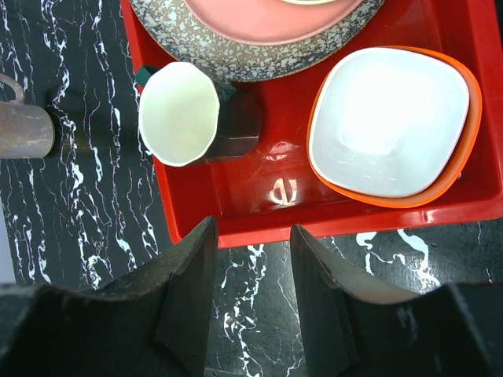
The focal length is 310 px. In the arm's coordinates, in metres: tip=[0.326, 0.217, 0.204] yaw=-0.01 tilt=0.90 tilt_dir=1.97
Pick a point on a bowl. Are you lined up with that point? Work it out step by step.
Bowl: pixel (453, 159)
Spot straight below the gripper: (335, 198)
Error right in the image ≈ 0.096 m
Error up in the image ≈ 0.037 m
Image right, in the arm's axes = (cos(yaw), sin(yaw)) = (cos(-0.01), sin(-0.01)) = (1.000, -0.010)
Image up, in the arm's axes = (-sin(yaw), cos(yaw)) = (0.010, 1.000)
Move = error right × image right + error up × image up = 0.096 × (1.000, -0.010) + 0.037 × (0.010, 1.000) = (0.096, 0.036) m
New position = tip + move = (0.326, 0.217) + (0.096, 0.036) = (0.422, 0.253) m
Length of the move = √(0.096² + 0.036²) = 0.103 m
Lined up (within 0.02 m)? 0.103 ≥ 0.02, so no
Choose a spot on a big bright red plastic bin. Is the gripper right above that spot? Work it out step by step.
Big bright red plastic bin: pixel (262, 192)
Spot straight below the gripper: (335, 198)
Error right in the image ≈ -0.082 m
Error up in the image ≈ 0.004 m
Image right, in the arm's axes = (cos(yaw), sin(yaw)) = (cos(-0.01), sin(-0.01)) = (1.000, -0.010)
Image up, in the arm's axes = (-sin(yaw), cos(yaw)) = (0.010, 1.000)
Move = error right × image right + error up × image up = -0.082 × (1.000, -0.010) + 0.004 × (0.010, 1.000) = (-0.082, 0.005) m
New position = tip + move = (0.326, 0.217) + (-0.082, 0.005) = (0.244, 0.222) m
Length of the move = √((-0.082)² + 0.005²) = 0.082 m
Lined up (within 0.02 m)? 0.082 ≥ 0.02, so no
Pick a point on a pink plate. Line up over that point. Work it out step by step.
Pink plate: pixel (262, 23)
Spot straight below the gripper: (335, 198)
Error right in the image ≈ -0.058 m
Error up in the image ≈ 0.167 m
Image right, in the arm's axes = (cos(yaw), sin(yaw)) = (cos(-0.01), sin(-0.01)) = (1.000, -0.010)
Image up, in the arm's axes = (-sin(yaw), cos(yaw)) = (0.010, 1.000)
Move = error right × image right + error up × image up = -0.058 × (1.000, -0.010) + 0.167 × (0.010, 1.000) = (-0.056, 0.168) m
New position = tip + move = (0.326, 0.217) + (-0.056, 0.168) = (0.270, 0.385) m
Length of the move = √((-0.056)² + 0.168²) = 0.177 m
Lined up before the move (within 0.02 m)? 0.177 ≥ 0.02, so no
